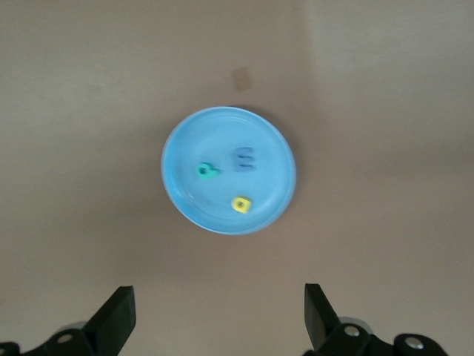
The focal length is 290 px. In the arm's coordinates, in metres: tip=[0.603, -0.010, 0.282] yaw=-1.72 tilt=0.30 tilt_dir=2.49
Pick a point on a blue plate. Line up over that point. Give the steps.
Blue plate: at (221, 133)
Going straight down, the gripper lands at: (260, 157)
Offset right in the image ≈ -0.057 m
Offset up in the image ≈ 0.035 m
Image right, in the arm's axes = (cos(yaw), sin(yaw)) = (cos(-1.72), sin(-1.72)) = (-0.149, -0.989)
Image up, in the arm's axes = (-sin(yaw), cos(yaw)) = (0.989, -0.149)
Move = offset right · image right + offset up · image up = -0.057 · (-0.149, -0.989) + 0.035 · (0.989, -0.149) = (0.043, 0.051) m
Target = tip + move = (0.603, -0.010) + (0.043, 0.051) = (0.646, 0.041) m
Length of the move = √(0.043² + 0.051²) = 0.067 m
Lined up before moving (within 0.02 m)? 0.067 ≥ 0.02, so no
